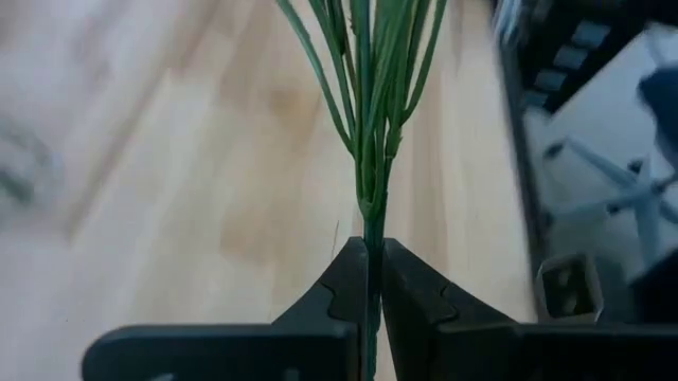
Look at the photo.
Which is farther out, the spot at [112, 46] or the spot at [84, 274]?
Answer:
spot at [112, 46]
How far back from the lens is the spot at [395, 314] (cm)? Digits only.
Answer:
8.0
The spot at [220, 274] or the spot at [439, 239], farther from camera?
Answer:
spot at [439, 239]
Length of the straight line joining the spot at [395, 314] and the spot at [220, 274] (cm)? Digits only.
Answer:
16.9
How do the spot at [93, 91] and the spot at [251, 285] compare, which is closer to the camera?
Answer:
spot at [251, 285]
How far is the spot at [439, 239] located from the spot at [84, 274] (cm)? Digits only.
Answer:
23.7
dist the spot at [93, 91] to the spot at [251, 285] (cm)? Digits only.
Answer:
20.8
